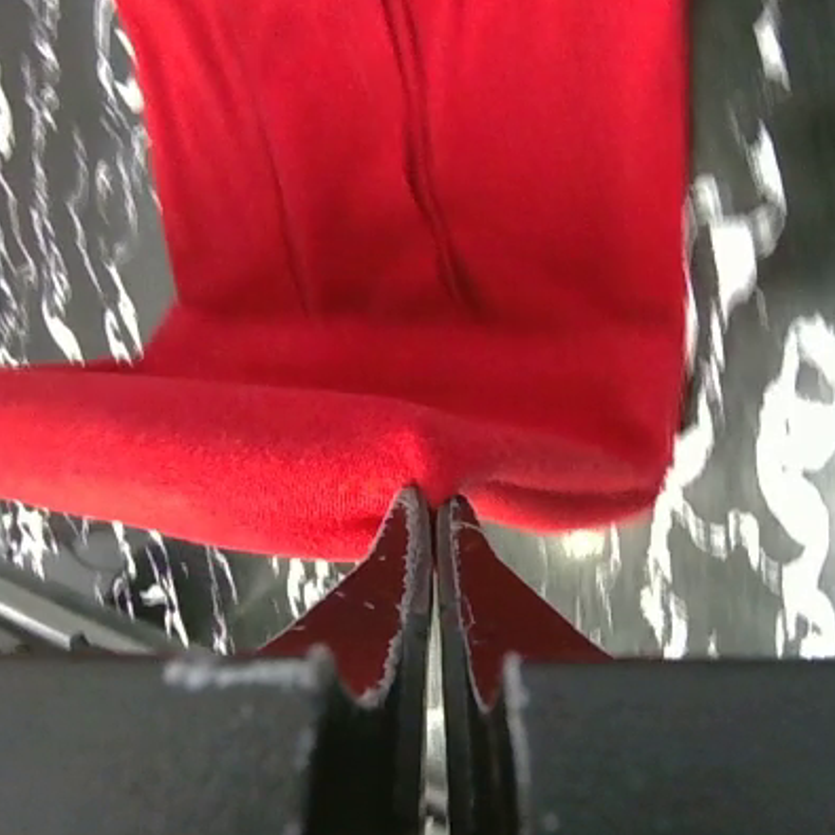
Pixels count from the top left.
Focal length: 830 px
Straight-line range from the fingertips to the red cloth near x=415, y=87: 19.9 cm.
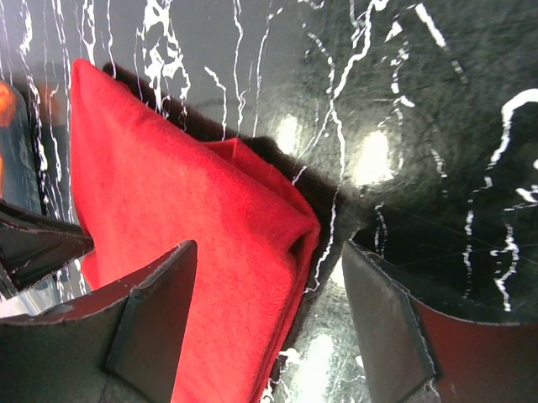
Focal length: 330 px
Straight-line range from the fingertips to the red cloth near x=154, y=188: 9.7 cm.
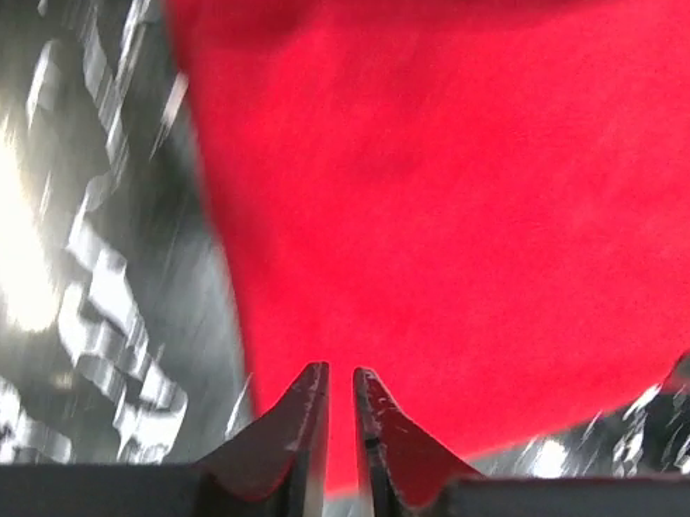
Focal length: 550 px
Straight-line range from the fingertips to the red cloth near x=475, y=172: 11.4 cm.
